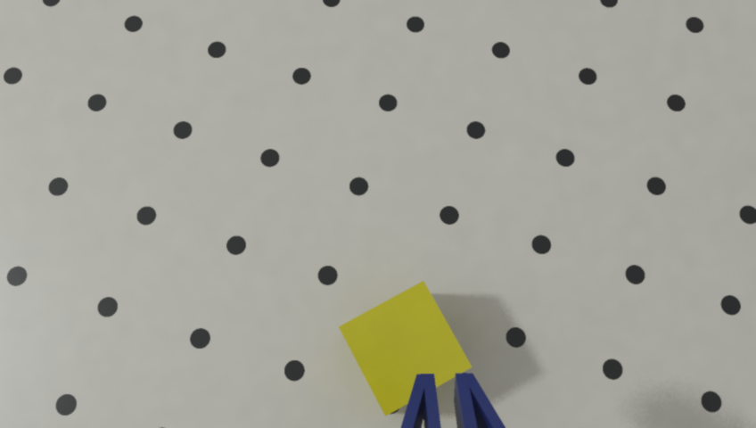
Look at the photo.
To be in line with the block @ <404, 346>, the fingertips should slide 7 mm left.
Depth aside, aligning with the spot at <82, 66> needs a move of 139 mm left and 35 mm up.
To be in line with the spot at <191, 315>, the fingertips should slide 88 mm left.
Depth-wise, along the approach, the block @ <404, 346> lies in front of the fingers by 49 mm.
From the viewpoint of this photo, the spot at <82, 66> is 287 mm away.
